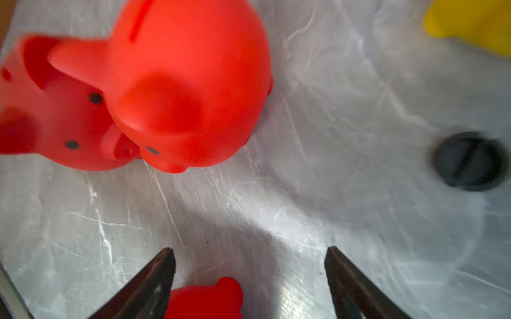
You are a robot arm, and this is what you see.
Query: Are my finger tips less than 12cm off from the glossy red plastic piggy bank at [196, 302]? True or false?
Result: true
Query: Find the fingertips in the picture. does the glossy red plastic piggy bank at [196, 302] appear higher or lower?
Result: lower
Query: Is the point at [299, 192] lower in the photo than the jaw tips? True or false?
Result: false
